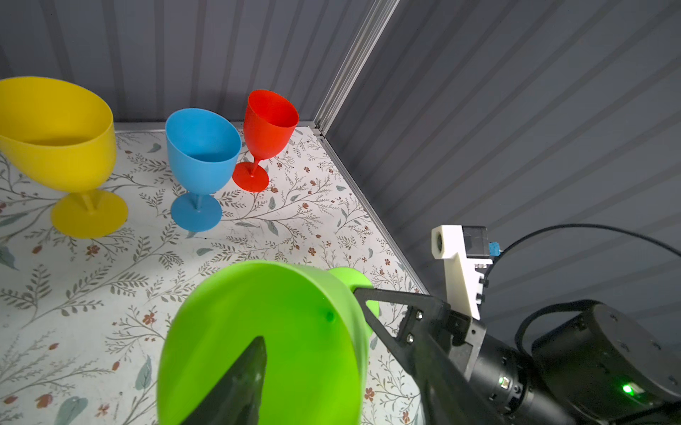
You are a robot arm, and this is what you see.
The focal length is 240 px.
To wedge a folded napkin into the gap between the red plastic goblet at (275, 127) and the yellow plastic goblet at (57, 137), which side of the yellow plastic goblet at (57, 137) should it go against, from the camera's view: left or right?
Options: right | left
right
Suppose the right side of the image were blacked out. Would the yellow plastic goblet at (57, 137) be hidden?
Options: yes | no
no
